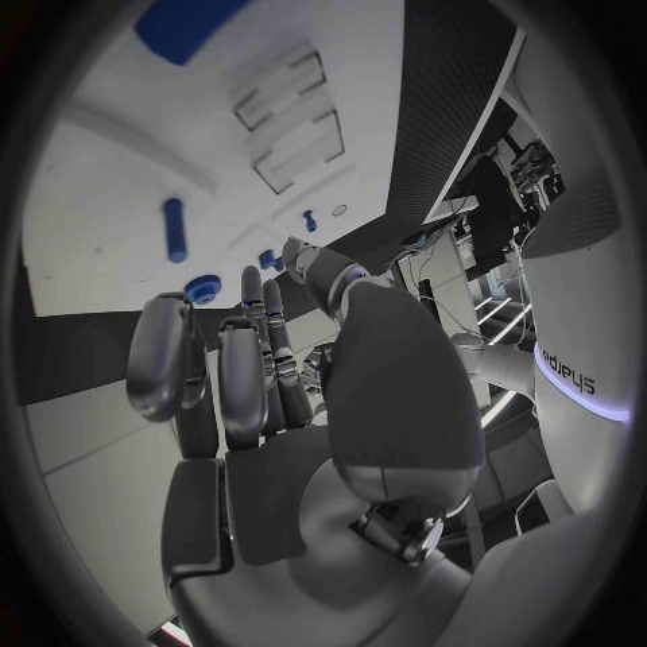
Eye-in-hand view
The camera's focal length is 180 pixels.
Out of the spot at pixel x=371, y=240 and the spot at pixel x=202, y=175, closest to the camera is the spot at pixel x=202, y=175.
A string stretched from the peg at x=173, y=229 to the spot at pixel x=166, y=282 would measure 5.4 inches.
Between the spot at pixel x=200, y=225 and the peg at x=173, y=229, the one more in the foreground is the peg at x=173, y=229.
